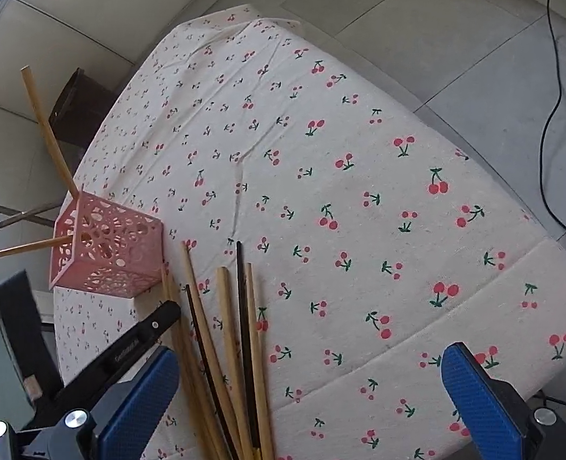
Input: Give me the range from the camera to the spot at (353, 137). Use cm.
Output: The spot at (353, 137) sits about 22.5cm away.
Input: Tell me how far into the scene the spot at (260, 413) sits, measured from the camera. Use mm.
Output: The camera is 205mm from the spot at (260, 413).
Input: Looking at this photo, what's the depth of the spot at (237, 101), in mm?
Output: Approximately 314mm.
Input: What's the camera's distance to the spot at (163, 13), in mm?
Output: 966mm or so.
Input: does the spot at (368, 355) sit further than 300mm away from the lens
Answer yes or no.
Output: no
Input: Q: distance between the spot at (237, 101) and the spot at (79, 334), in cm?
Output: That's roughly 40.2cm.
